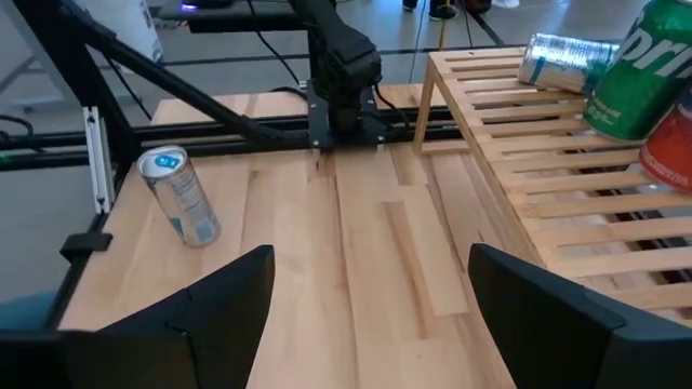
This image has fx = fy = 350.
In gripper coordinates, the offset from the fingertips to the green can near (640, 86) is 24.4 cm to the right, 3.9 cm up and 21.4 cm forward.
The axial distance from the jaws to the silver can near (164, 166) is 26.3 cm.
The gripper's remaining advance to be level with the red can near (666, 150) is 18.4 cm.
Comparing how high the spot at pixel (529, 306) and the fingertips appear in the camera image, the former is lower.
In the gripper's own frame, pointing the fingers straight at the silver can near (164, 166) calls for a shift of 20.0 cm to the left and 4.6 cm down.
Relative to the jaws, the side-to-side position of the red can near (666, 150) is 25.5 cm to the right.
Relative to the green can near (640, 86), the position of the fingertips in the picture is lower.
